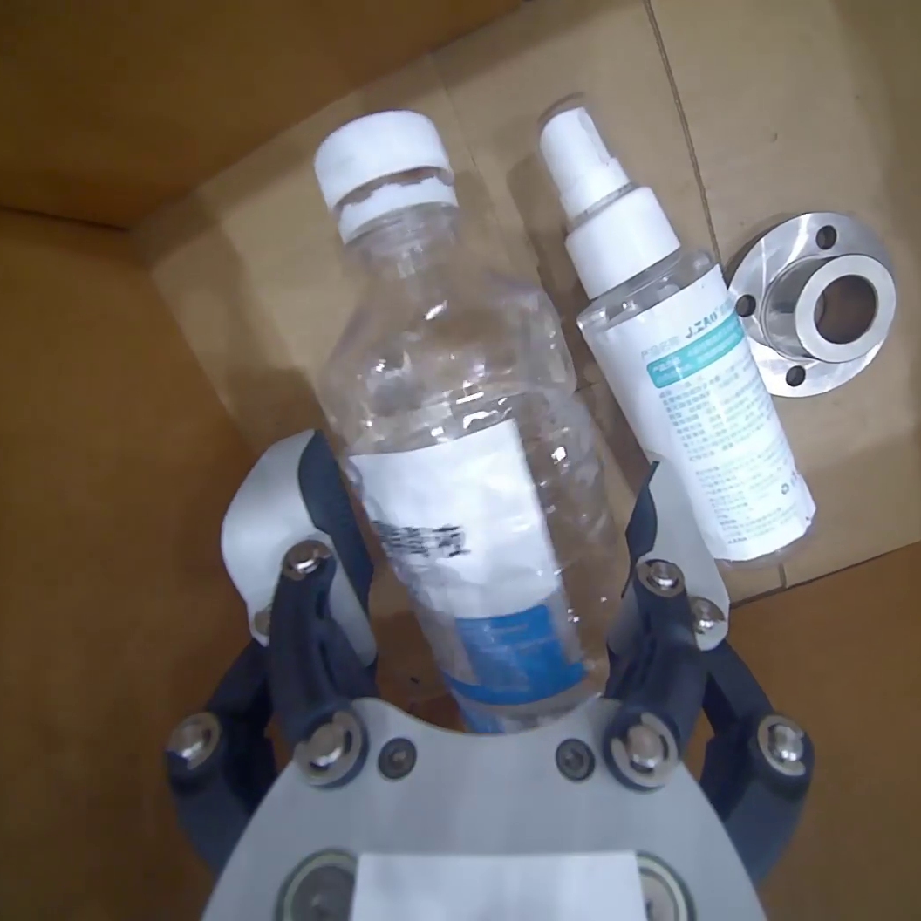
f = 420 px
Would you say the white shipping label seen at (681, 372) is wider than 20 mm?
yep

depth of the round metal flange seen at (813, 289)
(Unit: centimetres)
11.6 cm

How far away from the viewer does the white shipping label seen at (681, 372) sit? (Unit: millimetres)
111 mm

